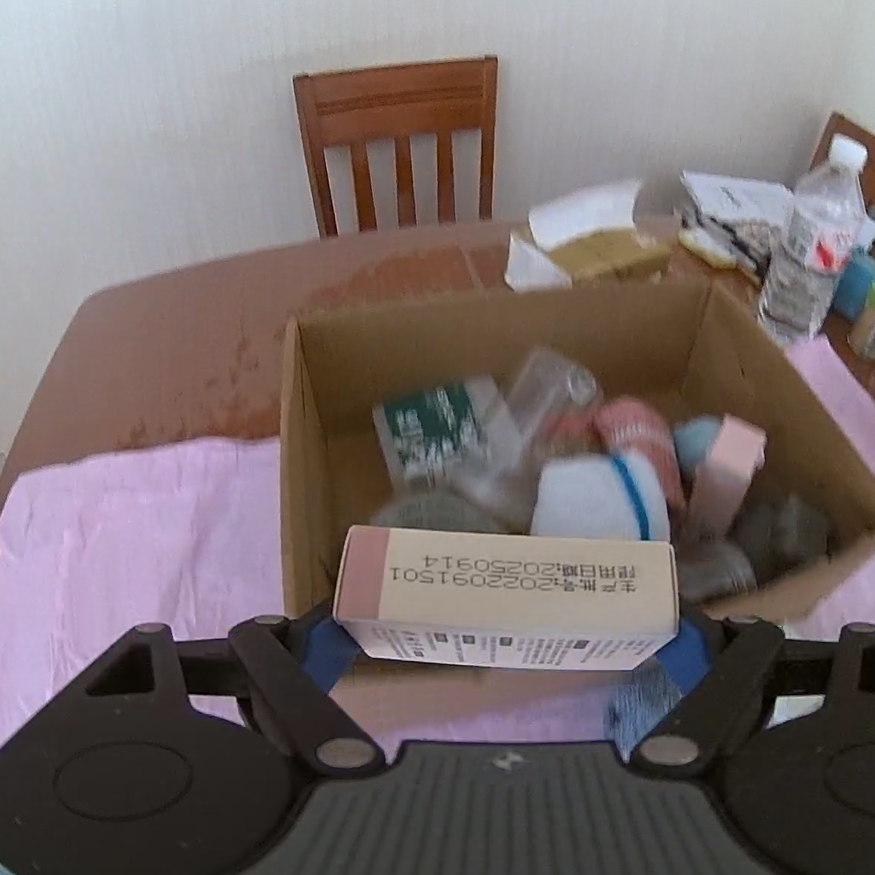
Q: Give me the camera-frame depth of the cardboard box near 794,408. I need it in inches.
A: Approx. 12.2 inches.
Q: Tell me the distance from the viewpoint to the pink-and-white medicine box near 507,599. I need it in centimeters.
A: Approx. 11.6 centimeters.
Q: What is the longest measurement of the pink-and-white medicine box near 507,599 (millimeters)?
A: Approx. 76 millimeters.
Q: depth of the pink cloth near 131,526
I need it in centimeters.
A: Approx. 31.9 centimeters.
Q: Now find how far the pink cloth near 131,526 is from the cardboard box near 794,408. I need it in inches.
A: Approx. 17.7 inches.
